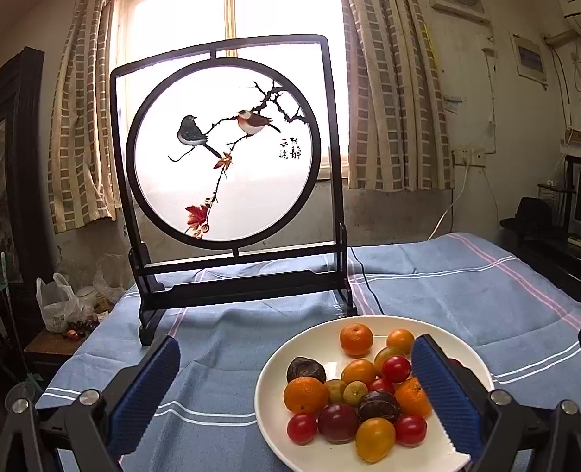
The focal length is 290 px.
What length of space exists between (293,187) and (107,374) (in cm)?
40.1

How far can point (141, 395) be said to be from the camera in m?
0.07

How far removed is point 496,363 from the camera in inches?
10.76

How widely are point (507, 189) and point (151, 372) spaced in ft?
5.04

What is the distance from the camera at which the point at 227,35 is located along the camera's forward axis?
947mm

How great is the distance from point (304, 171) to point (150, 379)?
1.287 ft

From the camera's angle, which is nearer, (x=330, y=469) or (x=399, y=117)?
(x=330, y=469)

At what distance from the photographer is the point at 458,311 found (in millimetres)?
401

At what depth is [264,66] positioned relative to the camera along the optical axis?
378 mm

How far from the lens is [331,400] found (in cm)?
25.0

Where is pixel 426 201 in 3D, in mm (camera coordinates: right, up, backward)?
(591, 160, -1135)

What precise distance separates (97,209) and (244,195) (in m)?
0.82

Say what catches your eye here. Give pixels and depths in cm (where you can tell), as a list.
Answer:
- white plate (326,466): 18.7 cm
- black-framed round bird screen (229,154): 40.9 cm
- plastic bag (57,301): 86.5 cm
- dark cord (377,302)

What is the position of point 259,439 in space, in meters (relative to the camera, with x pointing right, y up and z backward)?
(-0.032, -0.201, -0.229)

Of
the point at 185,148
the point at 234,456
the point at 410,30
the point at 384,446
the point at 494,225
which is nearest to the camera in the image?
the point at 384,446

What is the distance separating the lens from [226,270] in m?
0.63

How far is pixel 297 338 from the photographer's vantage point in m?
0.34

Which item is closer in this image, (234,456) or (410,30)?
(234,456)
